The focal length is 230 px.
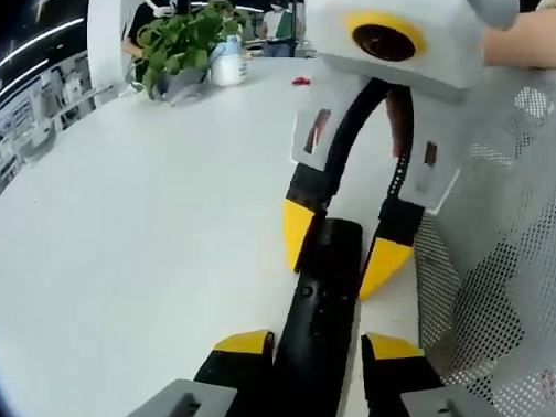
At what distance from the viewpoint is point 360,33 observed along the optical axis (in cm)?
6.1

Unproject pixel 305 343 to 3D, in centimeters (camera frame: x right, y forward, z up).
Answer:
(1.1, 9.9, -6.6)

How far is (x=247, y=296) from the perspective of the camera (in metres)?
0.145

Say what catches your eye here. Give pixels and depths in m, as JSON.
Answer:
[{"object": "remote", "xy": [318, 331], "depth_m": 0.107}]

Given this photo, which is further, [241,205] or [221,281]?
[241,205]

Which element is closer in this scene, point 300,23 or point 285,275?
point 285,275

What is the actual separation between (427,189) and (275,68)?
0.963m

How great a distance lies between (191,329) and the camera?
0.127m

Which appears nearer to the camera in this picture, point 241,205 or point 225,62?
point 241,205

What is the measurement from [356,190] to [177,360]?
0.700 feet

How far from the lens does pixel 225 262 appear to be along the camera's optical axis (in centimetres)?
16.6

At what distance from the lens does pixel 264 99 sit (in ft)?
1.547

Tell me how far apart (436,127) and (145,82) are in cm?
69.5

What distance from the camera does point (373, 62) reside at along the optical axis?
3.07 inches

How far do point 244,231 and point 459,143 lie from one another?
0.532 ft

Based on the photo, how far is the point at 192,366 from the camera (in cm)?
10.8

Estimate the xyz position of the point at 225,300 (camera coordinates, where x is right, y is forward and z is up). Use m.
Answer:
(-0.036, 0.143, -0.059)

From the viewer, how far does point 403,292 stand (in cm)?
13.7
